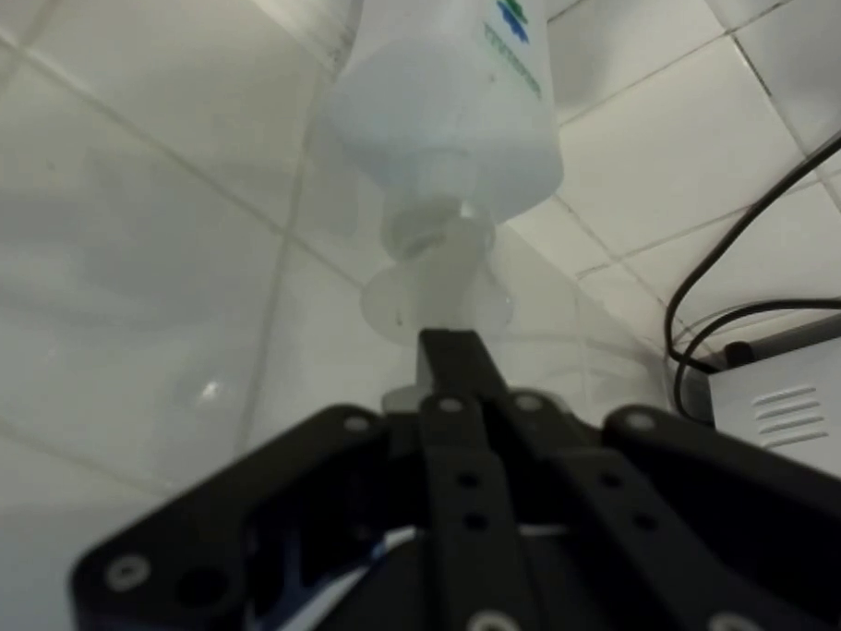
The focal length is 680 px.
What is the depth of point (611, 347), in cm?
44.4
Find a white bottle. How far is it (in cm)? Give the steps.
Pixel: (437, 112)
Edges: (350, 157), (557, 139)
Size in pixels = sqrt((557 - 350)**2 + (157 - 139)**2) = 208 px
Actual size ~ 5.9 cm
Distance = focal length * actual size / size in pixels = 680 * 5.9 / 208 = 19.3 cm
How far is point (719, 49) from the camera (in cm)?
30.0
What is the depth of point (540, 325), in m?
0.389
